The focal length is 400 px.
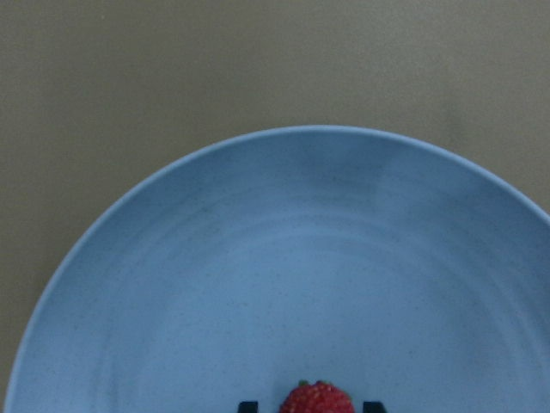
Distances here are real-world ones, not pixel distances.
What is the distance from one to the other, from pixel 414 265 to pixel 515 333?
0.146 feet

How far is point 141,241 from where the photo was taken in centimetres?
16.1

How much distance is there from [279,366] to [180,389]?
0.04 m

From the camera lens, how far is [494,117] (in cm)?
17.5

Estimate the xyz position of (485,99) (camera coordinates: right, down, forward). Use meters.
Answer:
(0.093, -0.047, 0.177)

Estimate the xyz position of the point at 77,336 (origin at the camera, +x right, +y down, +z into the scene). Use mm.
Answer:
(-78, 52, 155)

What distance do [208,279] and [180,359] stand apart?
3.5 centimetres

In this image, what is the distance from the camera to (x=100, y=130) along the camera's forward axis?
187 mm

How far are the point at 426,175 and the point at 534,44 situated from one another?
8.8 centimetres

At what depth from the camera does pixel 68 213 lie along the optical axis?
7.19 inches

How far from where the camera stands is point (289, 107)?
0.18 m

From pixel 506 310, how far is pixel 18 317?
0.21m

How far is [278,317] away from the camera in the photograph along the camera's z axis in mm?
167

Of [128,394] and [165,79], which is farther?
[165,79]

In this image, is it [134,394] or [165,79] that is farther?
[165,79]

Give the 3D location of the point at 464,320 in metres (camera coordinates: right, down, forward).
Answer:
(0.076, 0.047, 0.161)

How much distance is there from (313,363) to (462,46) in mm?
155

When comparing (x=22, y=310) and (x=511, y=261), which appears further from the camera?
(x=22, y=310)

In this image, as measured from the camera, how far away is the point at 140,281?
0.538 feet

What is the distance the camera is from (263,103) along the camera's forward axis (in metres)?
0.18

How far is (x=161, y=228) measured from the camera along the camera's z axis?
0.533 feet
